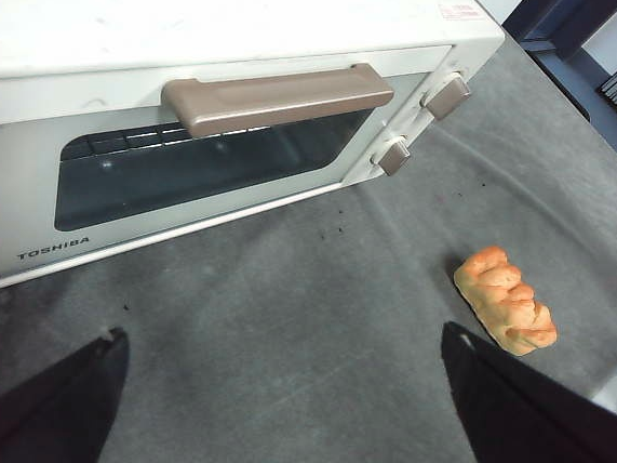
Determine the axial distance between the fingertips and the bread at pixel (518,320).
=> About 28.6cm.
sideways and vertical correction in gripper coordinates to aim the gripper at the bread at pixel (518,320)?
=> 21.0cm to the right, 17.2cm down.
